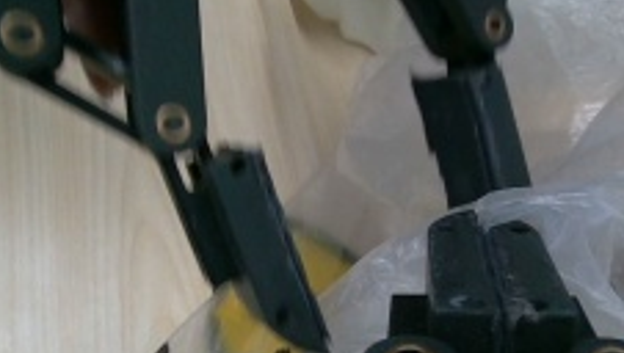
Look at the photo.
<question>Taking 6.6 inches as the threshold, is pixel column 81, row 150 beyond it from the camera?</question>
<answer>Yes.</answer>
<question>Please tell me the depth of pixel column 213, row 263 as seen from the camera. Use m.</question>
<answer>0.115</answer>
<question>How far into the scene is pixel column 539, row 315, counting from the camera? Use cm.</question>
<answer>7.0</answer>
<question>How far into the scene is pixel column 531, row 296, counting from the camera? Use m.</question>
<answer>0.075</answer>
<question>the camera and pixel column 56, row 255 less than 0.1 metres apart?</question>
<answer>No.</answer>
